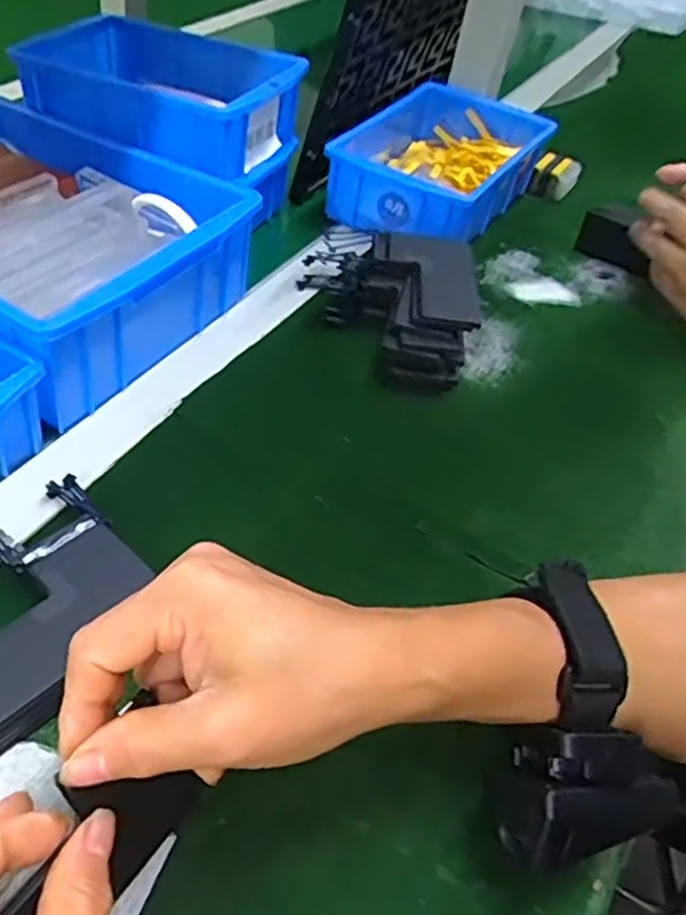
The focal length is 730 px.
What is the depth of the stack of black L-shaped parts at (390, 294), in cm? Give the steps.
Opposite edges: (297, 286), (478, 286)
Real span ≈ 13.4 cm
Apparent span = 478 - 297 = 181 px
Distance = focal length * real span / apparent span = 730 * 13.4 / 181 = 54.0 cm
